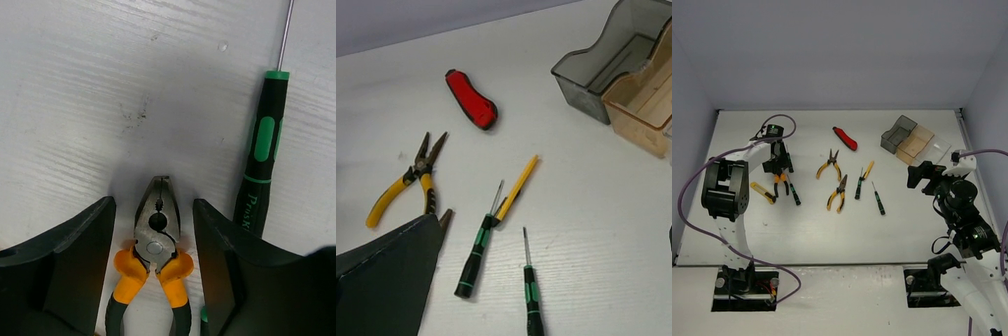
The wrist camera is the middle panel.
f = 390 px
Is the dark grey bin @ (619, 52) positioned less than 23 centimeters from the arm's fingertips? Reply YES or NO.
NO

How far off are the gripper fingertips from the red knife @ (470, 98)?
about 16.9 inches

